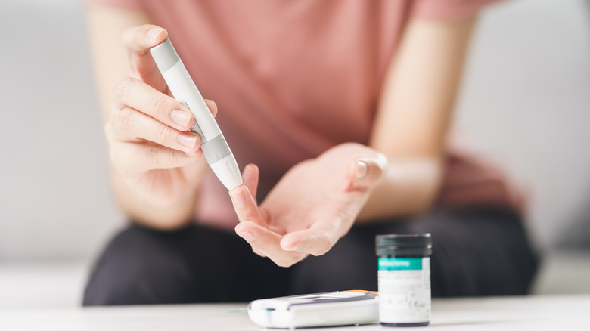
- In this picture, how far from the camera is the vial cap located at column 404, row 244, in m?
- 0.496 m
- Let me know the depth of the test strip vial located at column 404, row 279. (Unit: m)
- 0.491 m
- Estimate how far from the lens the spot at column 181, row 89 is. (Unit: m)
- 0.523 m
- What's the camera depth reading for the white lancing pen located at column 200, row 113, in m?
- 0.528 m
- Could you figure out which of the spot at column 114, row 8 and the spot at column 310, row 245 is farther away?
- the spot at column 114, row 8
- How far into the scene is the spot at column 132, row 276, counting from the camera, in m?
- 0.696 m
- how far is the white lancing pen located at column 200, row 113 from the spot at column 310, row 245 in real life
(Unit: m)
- 0.106 m
